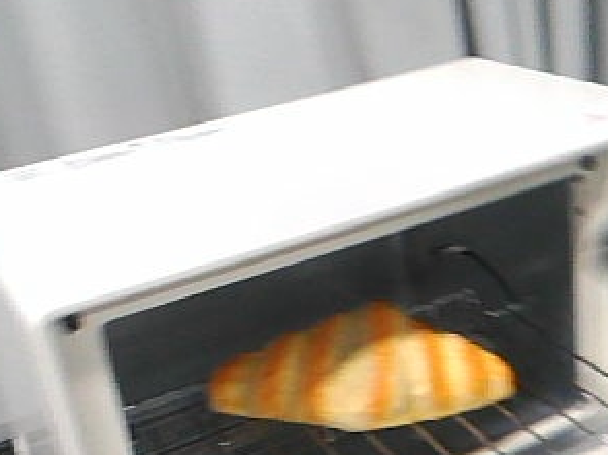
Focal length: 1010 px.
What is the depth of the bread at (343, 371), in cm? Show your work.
Actual size ≈ 14.1 cm
Endpoints: (209, 397), (478, 346)
Apparent size = √((478 - 209)² + (397 - 346)²) = 274 px
Depth = focal length · actual size / apparent size = 1010 · 14.1 / 274 = 52.0 cm
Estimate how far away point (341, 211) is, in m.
0.441
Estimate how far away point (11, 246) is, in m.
0.444
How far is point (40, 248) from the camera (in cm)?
43.7
